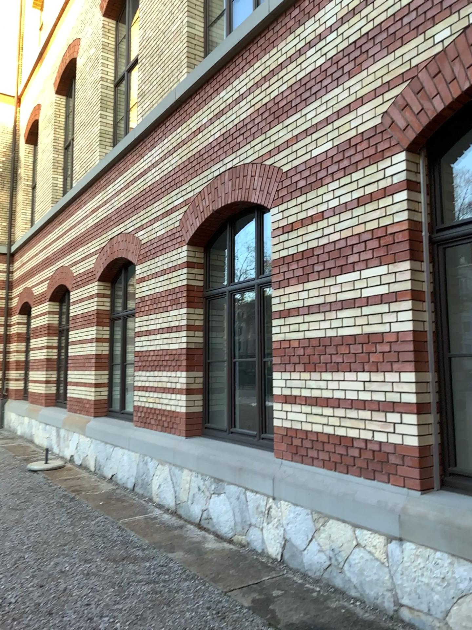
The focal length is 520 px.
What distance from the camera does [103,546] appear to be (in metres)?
4.73

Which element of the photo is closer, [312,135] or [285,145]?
[312,135]

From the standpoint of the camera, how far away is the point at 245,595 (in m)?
3.79

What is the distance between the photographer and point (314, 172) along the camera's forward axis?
447 centimetres

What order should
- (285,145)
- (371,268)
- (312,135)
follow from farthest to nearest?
(285,145)
(312,135)
(371,268)

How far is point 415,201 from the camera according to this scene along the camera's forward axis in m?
3.76

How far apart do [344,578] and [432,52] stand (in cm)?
376

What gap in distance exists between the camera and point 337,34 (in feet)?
14.3

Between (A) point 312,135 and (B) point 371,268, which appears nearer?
(B) point 371,268

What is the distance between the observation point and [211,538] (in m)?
4.90

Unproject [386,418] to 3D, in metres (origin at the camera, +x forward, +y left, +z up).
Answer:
(3.73, -1.08, -0.79)

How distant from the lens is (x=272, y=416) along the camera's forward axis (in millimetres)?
4773

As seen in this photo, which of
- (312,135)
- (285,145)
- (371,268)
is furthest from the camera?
(285,145)

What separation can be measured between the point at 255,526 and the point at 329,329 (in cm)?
192

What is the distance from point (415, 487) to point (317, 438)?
3.01 feet

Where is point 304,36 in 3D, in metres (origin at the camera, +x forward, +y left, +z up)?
(4.68, -0.63, 2.43)

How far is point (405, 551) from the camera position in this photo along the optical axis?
3.36 m

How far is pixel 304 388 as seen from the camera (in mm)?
4410

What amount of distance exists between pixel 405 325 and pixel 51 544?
12.1ft

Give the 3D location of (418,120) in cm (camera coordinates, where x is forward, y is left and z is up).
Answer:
(359, -126, 129)

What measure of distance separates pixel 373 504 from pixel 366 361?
3.27ft

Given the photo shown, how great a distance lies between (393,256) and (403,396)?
998 millimetres
